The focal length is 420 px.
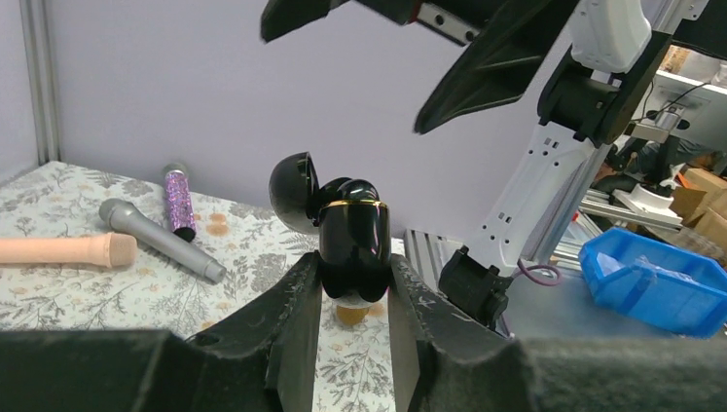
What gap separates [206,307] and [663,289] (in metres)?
0.78

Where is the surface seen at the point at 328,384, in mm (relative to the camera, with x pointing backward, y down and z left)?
(-502, 216, 43)

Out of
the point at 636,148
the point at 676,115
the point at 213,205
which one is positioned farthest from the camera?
the point at 636,148

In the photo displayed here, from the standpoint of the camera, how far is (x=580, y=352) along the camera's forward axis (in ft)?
0.11

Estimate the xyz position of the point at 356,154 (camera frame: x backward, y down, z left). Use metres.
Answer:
(-0.828, -0.102, 0.014)

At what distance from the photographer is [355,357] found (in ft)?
1.80

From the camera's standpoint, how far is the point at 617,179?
1380 millimetres

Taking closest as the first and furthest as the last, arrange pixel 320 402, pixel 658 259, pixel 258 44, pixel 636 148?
pixel 320 402
pixel 258 44
pixel 658 259
pixel 636 148

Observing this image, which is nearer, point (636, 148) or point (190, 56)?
point (190, 56)

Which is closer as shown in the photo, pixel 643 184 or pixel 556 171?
pixel 556 171

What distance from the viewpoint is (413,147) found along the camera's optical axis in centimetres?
82.2

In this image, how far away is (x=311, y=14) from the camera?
22.1cm

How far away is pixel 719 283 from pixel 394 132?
0.68 meters

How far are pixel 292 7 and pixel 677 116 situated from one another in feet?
3.45

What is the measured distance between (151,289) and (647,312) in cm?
85.7

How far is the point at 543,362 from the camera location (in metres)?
0.03

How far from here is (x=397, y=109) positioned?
0.79 metres

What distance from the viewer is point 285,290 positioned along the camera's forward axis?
0.10 meters

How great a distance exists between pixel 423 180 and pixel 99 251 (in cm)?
57.4

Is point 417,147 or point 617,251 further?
point 617,251

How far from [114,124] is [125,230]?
279 millimetres

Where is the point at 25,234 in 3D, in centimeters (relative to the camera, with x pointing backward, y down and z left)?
(-60.2, 4.1, 49.6)

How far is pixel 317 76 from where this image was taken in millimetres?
763
